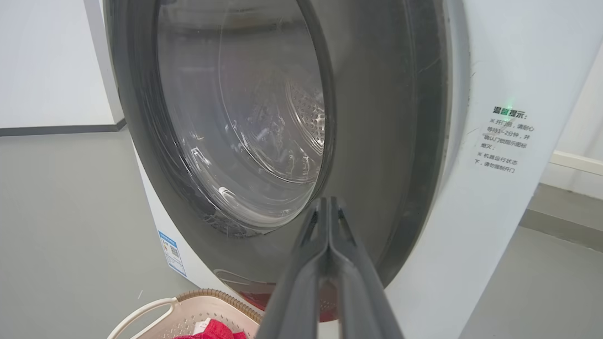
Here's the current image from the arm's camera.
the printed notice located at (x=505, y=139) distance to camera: 0.187 meters
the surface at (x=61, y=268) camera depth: 0.676 meters
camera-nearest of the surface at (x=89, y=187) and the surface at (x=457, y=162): the surface at (x=457, y=162)
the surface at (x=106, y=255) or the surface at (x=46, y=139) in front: the surface at (x=106, y=255)
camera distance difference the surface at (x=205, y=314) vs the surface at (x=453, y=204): 0.245 meters
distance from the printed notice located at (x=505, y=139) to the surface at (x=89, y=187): 1.248 meters
